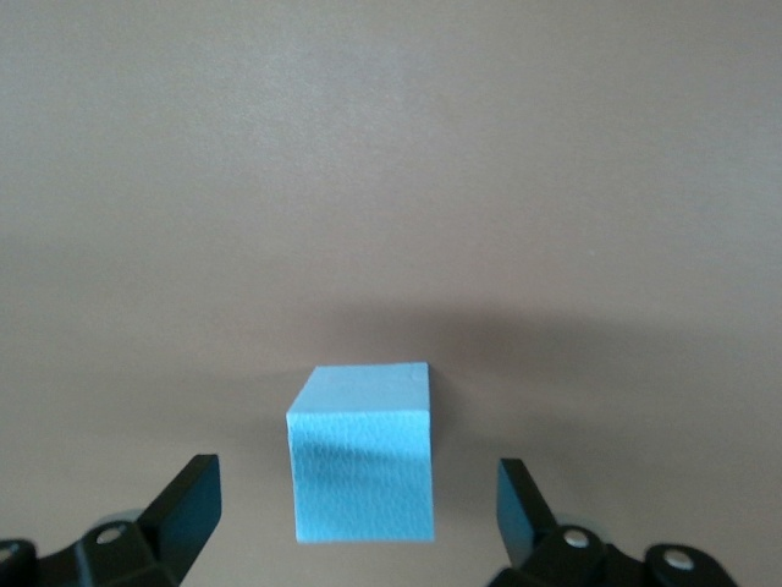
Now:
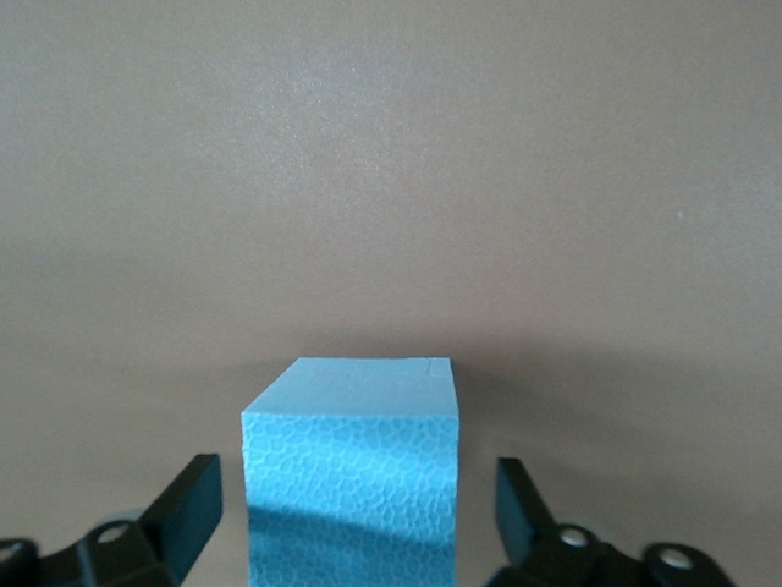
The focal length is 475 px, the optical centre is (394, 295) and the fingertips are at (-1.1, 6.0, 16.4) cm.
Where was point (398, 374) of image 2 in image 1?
[389, 379]
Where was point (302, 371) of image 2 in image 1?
[321, 378]
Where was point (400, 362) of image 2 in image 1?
[390, 368]
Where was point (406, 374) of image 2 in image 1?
[395, 378]
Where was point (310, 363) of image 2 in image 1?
[326, 371]
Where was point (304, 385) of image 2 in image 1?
[324, 391]
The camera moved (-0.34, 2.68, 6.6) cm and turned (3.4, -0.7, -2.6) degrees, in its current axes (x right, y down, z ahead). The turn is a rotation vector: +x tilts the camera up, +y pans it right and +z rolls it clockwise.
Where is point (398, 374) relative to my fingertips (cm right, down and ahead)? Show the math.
Same point in image 1: (389, 379)
Lens distortion: small
Without the rotation = (389, 379) rotated by (-3.4, 0.7, 2.6) degrees = (390, 408)
Disparity in y = 408 - 374 = 34 px
Pixels from centre = 408 - 295 = 113 px
Depth = (focal length * move down - pixels from centre * move ahead) / disparity = (475 * 2.68 - 113 * 6.6) / 34 = (1273 - 745.8) / 34 = 527.2 / 34 = 15.5 cm
Right of the camera = (x - centre x) * depth / focal length = (398 - 394) * 15.5 / 475 = 0.1 cm
Down from the camera = (y - centre y) * depth / focal length = (374 - 295) * 15.5 / 475 = 2.6 cm
From the fingertips = (right, down, depth) - fingertips = (0.1, 2.6, 15.5) - (-1.1, 6.0, 16.4) = (1.2, -3.4, -0.9) cm
Would the fingertips close on that exact spot? no
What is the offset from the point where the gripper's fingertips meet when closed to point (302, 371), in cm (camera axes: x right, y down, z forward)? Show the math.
Same point in image 1: (321, 378)
Lens distortion: small
Without the rotation = (321, 378) rotated by (-3.4, 0.7, 2.6) degrees = (322, 404)
Disparity in y = 404 - 371 = 33 px
Pixels from centre = 404 - 295 = 109 px
Depth = (focal length * move down - pixels from centre * move ahead) / disparity = (475 * 2.68 - 109 * 6.6) / 33 = (1273 - 719.4) / 33 = 553.6 / 33 = 16.8 cm
Right of the camera = (x - centre x) * depth / focal length = (302 - 394) * 16.8 / 475 = -3.3 cm
Down from the camera = (y - centre y) * depth / focal length = (371 - 295) * 16.8 / 475 = 2.7 cm
From the fingertips = (right, down, depth) - fingertips = (-3.3, 2.7, 16.8) - (-1.1, 6.0, 16.4) = (-2.2, -3.3, 0.4) cm
Would the fingertips close on that exact spot? no
